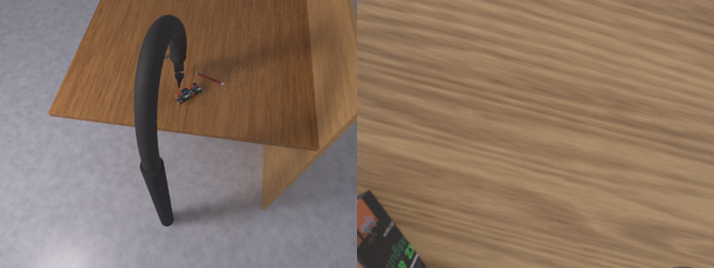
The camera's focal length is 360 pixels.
> How far does the camera sit from the spot at pixel (499,202)? Use millimeters. Return JSON.
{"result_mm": 142}
> Tell me how far into the scene the spot at pixel (531,238) sits, measured from the camera. Use millimeters. Return JSON.
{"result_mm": 148}
> Could you tell me how far apart the spot at pixel (403,260) and the spot at pixel (430,111) really are? Use millimeters. Return JSON.
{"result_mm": 59}
> What distance separates the spot at pixel (403,260) from the camera? Use millimeters. Return JSON.
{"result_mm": 137}
> What's the distance to the spot at pixel (399,192) from the camera position? Use millimeters. Return JSON.
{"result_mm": 140}
